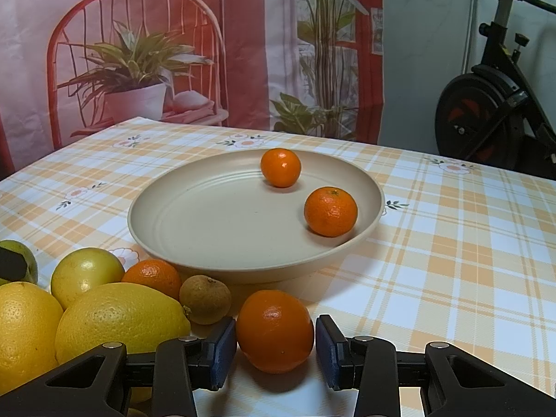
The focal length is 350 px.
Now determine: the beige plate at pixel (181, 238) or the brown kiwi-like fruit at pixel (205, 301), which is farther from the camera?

beige plate

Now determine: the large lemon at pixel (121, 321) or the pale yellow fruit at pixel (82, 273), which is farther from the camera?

pale yellow fruit

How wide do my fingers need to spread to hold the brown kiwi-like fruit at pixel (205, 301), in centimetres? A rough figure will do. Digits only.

3

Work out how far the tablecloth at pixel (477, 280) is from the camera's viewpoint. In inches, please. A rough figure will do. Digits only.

8

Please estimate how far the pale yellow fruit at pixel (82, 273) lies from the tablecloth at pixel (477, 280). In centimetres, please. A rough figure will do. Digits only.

24

